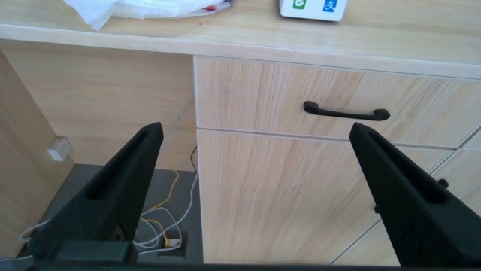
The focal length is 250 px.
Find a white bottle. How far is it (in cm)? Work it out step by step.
Location: (329, 11)
Edges: (280, 10), (343, 10)
Apparent size = 343 - 280 = 63 px
Physical size: about 9.2 cm
Distance = focal length * physical size / apparent size = 250 * 9.2 / 63 = 36.5 cm
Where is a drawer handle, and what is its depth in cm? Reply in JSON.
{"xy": [381, 115], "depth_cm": 35.4}
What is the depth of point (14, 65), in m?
0.925
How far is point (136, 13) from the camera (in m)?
0.302
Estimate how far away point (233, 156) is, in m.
0.458
